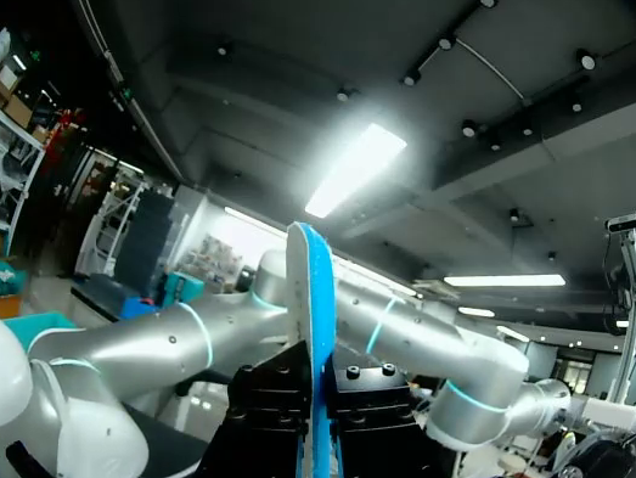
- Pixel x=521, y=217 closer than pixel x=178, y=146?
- yep
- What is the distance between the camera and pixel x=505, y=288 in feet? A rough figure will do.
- ~15 feet
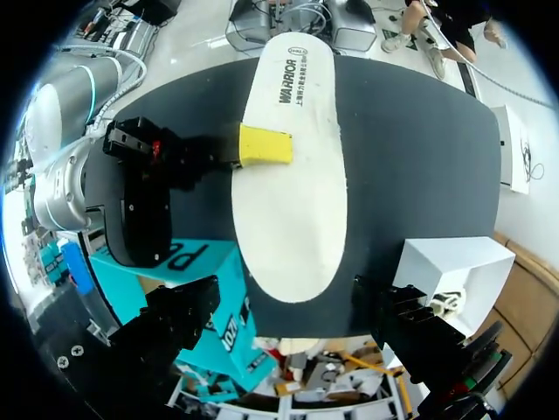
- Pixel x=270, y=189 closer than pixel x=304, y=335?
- yep
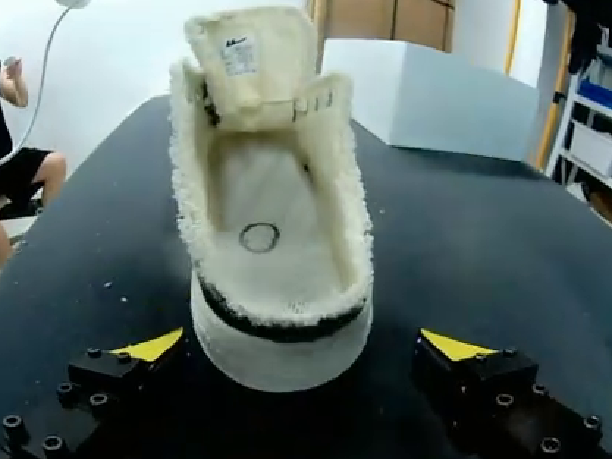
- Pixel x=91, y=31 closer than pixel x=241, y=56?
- nope
